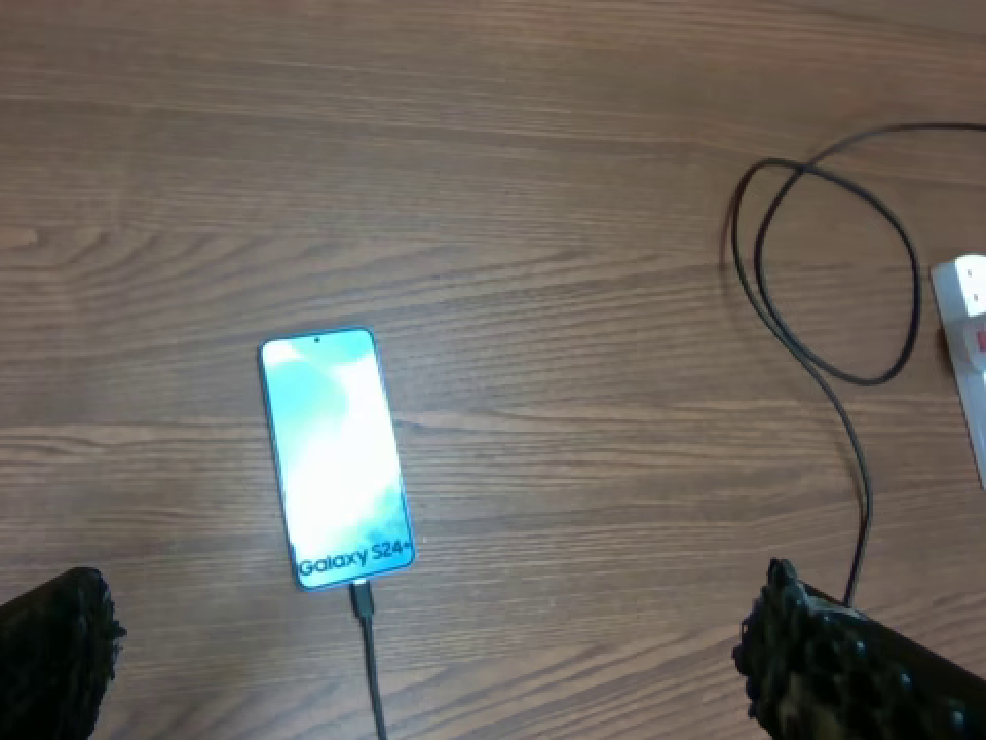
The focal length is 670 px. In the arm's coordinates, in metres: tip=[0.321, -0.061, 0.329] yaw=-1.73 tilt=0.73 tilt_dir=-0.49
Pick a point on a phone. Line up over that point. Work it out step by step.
Phone: pixel (323, 379)
Where the gripper would land: (284, 544)
Gap right in the image ≈ 0.019 m
Gap up in the image ≈ 0.103 m
Image right, in the arm's axes = (cos(yaw), sin(yaw)) = (cos(-1.73), sin(-1.73)) = (-0.159, -0.987)
Image up, in the arm's axes = (-sin(yaw), cos(yaw)) = (0.987, -0.159)
Move = gap right · image right + gap up · image up = 0.019 · (-0.159, -0.987) + 0.103 · (0.987, -0.159) = (0.099, -0.035) m
New position = tip + move = (0.321, -0.061) + (0.099, -0.035) = (0.420, -0.096) m
Distance to move = √(0.099² + (-0.035)²) = 0.105 m
Lined up before moving (within 0.02 m)? 0.105 ≥ 0.02, so no
